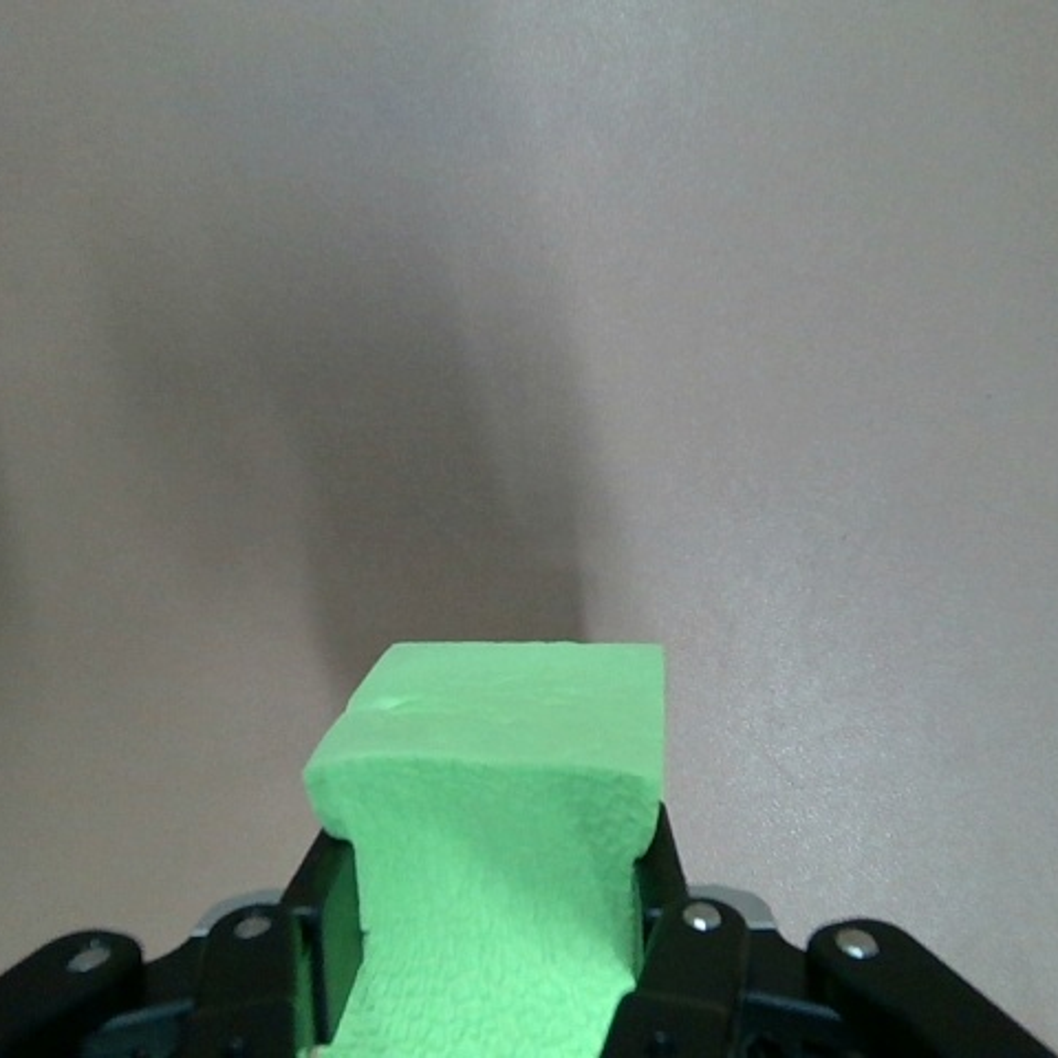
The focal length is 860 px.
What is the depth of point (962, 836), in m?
0.248
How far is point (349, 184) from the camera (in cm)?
24.6
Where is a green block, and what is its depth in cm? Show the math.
Location: (490, 772)
Opposite edges: (355, 850), (644, 850)
Apparent size = 644 − 355 = 289 px
True size ≈ 4.7 cm
Depth = focal length × true size ÷ apparent size = 860 × 4.7 ÷ 289 = 14.0 cm
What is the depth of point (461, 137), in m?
0.244
